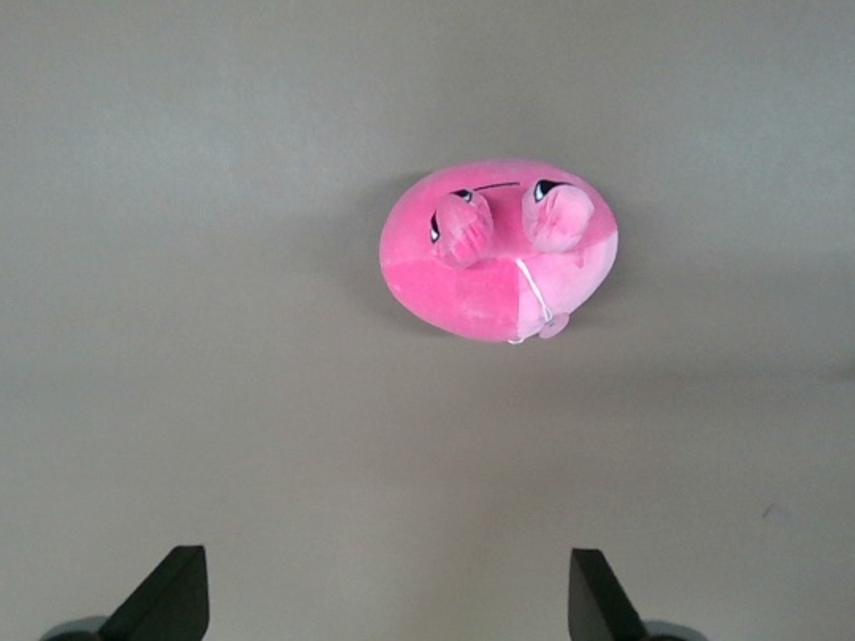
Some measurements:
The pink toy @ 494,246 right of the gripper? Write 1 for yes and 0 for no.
1
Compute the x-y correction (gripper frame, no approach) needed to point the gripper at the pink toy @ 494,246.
right: 2.2 in; up: 4.4 in
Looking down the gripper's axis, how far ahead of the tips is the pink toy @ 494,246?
11.0 in
